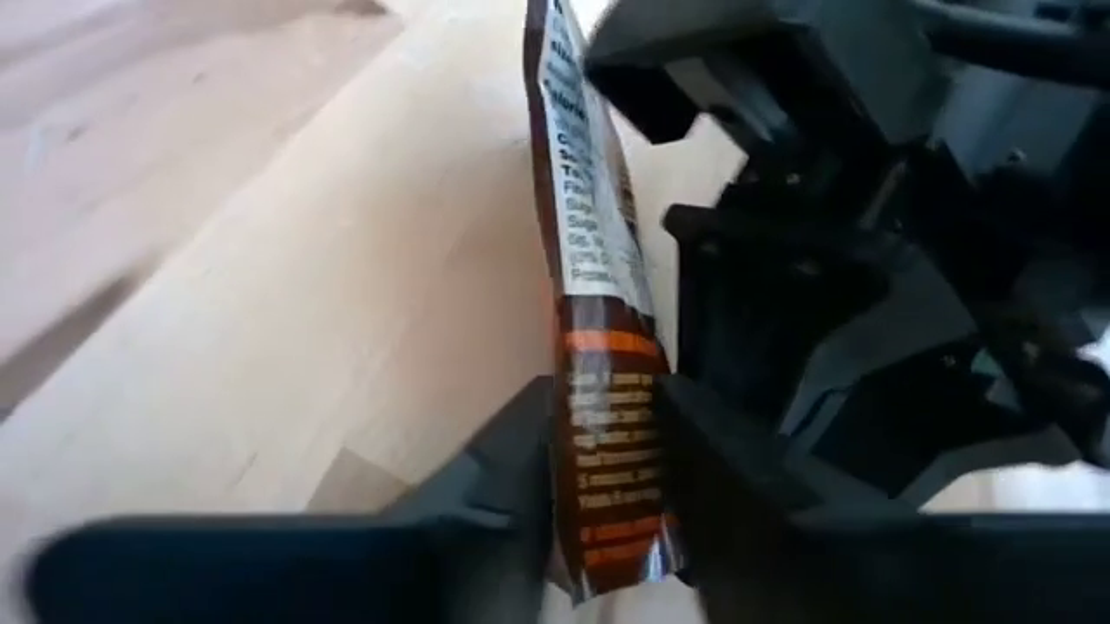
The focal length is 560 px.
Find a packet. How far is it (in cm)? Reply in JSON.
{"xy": [614, 522], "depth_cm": 8.9}
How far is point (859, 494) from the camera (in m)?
0.06
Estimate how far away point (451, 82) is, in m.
0.15
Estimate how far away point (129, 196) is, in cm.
9.8
